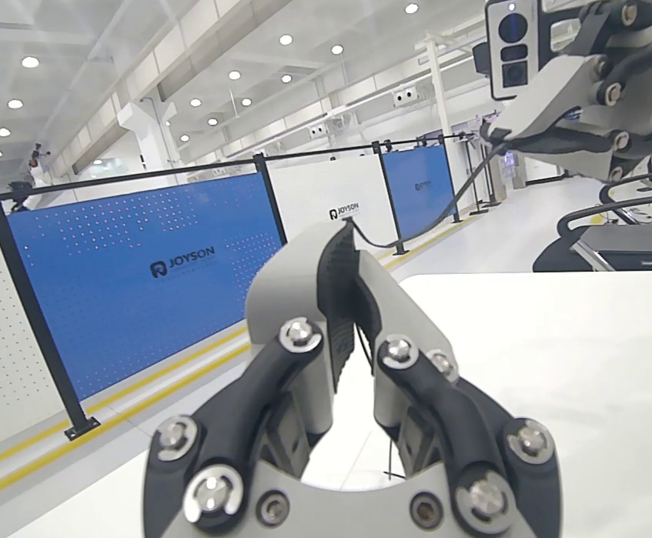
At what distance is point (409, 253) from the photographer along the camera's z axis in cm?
383.7

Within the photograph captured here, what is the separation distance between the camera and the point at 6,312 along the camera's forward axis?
5.499ft

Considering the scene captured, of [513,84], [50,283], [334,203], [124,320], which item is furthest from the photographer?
[334,203]

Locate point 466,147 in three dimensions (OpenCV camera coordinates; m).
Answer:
(1.819, -1.571, 4.599)

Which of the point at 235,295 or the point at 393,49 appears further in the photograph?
the point at 393,49

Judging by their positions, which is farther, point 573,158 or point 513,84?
point 513,84

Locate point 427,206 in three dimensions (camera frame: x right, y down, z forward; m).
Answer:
(1.167, -0.715, 4.150)

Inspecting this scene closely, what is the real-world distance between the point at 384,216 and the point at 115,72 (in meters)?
4.247

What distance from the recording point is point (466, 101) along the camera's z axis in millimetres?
5117

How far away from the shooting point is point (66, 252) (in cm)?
184.6

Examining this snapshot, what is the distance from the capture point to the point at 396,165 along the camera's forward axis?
12.670 ft

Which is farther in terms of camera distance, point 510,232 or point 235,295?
point 510,232

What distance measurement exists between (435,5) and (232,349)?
5088 mm

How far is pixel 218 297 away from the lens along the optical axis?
2437 millimetres

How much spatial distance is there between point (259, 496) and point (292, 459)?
0.085ft

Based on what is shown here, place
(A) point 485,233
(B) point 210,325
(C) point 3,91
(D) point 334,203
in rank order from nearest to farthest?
1. (B) point 210,325
2. (D) point 334,203
3. (A) point 485,233
4. (C) point 3,91

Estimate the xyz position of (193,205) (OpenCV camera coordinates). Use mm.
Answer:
(-838, -402, 2350)

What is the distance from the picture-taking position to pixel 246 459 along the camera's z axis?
0.070 meters

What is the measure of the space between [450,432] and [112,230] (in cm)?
228.2

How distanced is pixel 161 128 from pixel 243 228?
157.82 inches

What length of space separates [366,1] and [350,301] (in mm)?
5630

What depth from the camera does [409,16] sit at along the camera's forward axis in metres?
4.833

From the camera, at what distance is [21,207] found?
172.8cm
